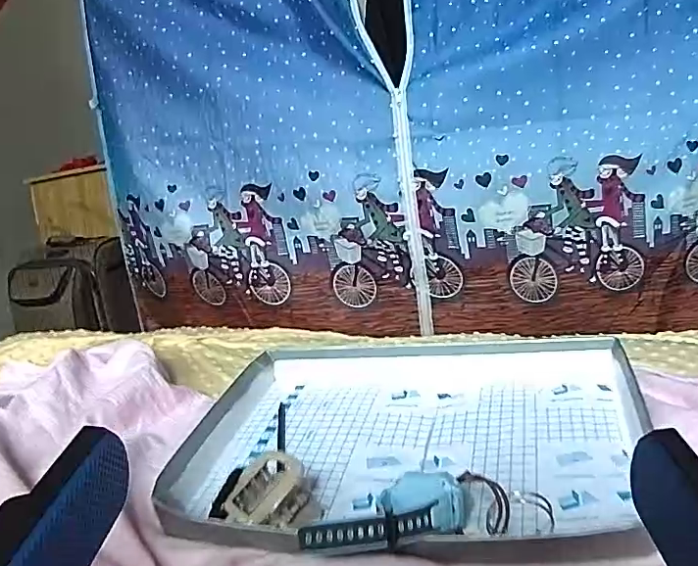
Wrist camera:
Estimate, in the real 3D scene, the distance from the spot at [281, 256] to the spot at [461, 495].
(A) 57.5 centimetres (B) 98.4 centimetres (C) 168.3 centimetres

B

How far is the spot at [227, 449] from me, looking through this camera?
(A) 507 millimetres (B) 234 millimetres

A

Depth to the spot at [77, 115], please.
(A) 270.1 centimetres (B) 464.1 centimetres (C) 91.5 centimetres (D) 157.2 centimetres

A

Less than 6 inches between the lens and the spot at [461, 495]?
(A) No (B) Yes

A

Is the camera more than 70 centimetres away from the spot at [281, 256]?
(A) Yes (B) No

A

